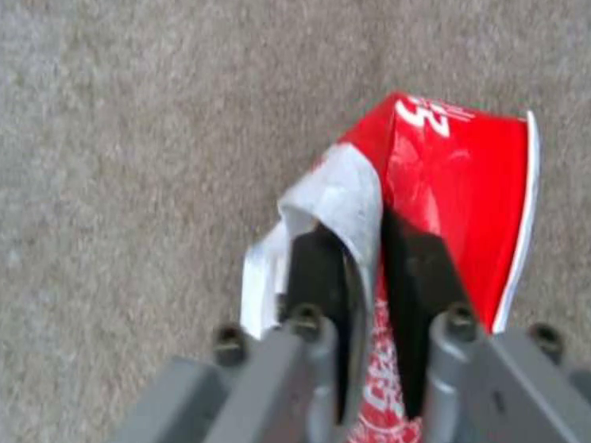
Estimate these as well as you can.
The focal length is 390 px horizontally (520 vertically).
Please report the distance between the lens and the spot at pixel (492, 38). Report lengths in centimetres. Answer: About 15.0 centimetres from the camera.
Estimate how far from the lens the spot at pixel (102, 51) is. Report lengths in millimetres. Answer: The camera is 164 millimetres from the spot at pixel (102, 51).
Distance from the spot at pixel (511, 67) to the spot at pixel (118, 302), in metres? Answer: approx 0.173 metres
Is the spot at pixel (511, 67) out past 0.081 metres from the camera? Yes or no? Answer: yes
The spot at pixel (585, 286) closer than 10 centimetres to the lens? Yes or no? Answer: no
